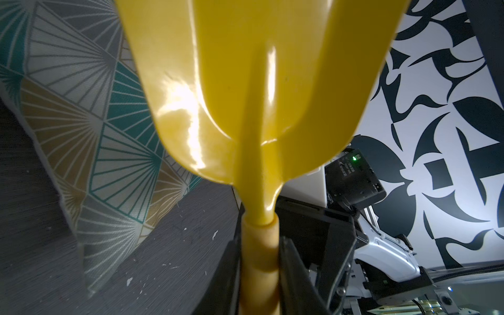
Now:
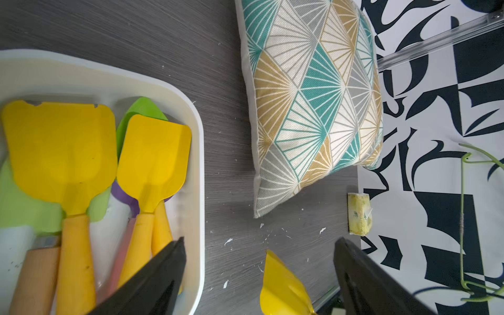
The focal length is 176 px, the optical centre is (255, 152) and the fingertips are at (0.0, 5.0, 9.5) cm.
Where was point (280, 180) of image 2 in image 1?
[111, 235]
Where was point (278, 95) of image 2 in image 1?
[74, 133]
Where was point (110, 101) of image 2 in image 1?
out of view
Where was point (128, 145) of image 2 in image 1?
out of view
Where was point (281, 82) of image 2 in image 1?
[73, 115]
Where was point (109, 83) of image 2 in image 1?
out of view
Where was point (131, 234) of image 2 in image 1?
out of view
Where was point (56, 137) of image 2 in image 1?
out of view
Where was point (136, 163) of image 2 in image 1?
out of view
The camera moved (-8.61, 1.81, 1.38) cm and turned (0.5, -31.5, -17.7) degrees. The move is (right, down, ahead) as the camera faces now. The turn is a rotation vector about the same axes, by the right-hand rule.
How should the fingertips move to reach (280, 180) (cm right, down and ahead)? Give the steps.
In image 1: (111, 235)
Lens distortion: small
Without the rotation = (111, 235) rotated by (-0.5, 31.5, 17.7) degrees = (217, 193)
Parallax in x = 217 − 280 = -63 px
Pixels from centre = 217 − 255 = -38 px
Depth = (focal length × move right − pixels from centre × move ahead) / parallax = (176 × (-8.61) − (-38) × 1.38) / (-63) = (-1515.36 − (-52.44)) / (-63) = -1462.92 / (-63) = 23.2 cm
Right of the camera ≈ 3.3 cm
Down from the camera ≈ 3.4 cm
Offset = (right, down, depth) − fingertips = (3.3, 3.4, 23.2) − (0.0, 5.0, 9.5) = (3.3, -1.6, 13.7) cm
Between the fingers? no
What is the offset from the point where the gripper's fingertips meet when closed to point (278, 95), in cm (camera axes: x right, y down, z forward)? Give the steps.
In image 1: (74, 133)
Lens distortion: small
Without the rotation = (74, 133) rotated by (-0.5, 31.5, 17.7) degrees = (218, 113)
Parallax in x = 218 − 278 = -60 px
Pixels from centre = 218 − 255 = -37 px
Depth = (focal length × move right − pixels from centre × move ahead) / parallax = (176 × (-8.61) − (-37) × 1.38) / (-60) = (-1515.36 − (-51.06)) / (-60) = -1464.3 / (-60) = 24.4 cm
Right of the camera ≈ 3.2 cm
Down from the camera ≈ -7.5 cm
Offset = (right, down, depth) − fingertips = (3.2, -7.5, 24.4) − (0.0, 5.0, 9.5) = (3.2, -12.5, 14.9) cm
Between the fingers? no
